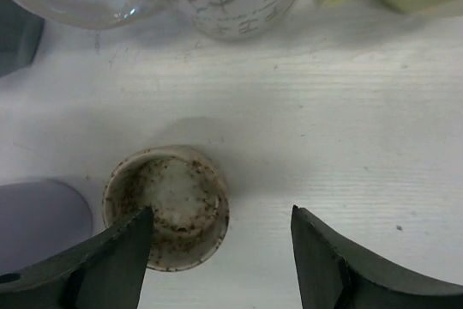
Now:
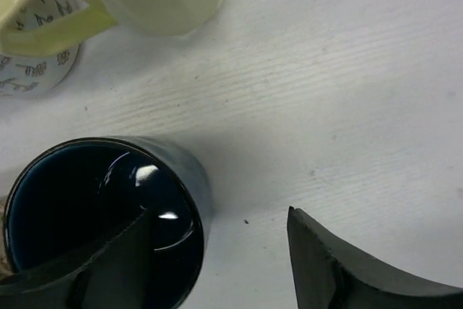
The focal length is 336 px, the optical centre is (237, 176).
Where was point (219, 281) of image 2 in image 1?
hidden
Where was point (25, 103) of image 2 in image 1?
[209, 47]
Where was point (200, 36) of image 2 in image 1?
[417, 28]
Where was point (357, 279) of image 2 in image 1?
on the gripper
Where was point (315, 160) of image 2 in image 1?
out of view
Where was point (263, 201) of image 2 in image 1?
[419, 212]
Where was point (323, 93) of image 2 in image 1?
out of view
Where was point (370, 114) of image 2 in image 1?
out of view
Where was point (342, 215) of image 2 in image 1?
out of view
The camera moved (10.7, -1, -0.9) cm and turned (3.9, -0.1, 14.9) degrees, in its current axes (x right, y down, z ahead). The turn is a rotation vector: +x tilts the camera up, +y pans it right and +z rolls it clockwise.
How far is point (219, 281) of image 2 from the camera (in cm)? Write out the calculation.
In image 1: hidden, so can't triangulate
Depth by eye ≈ 23.7 cm
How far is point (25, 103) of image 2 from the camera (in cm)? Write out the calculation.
In image 1: (209, 47)
Lens distortion: small
Without the rotation = (209, 47) rotated by (-3.9, 0.1, -14.9) degrees = (182, 83)
Disparity in x = 182 - 25 = 157 px
Pixels from centre = 182 - 237 = -55 px
Depth = (focal length × move right - pixels from centre × move ahead) / disparity = (336 × 10.7 - (-55) × (-0.9)) / 157 = (3595.2 - 49.5) / 157 = 3545.7 / 157 = 22.6 cm
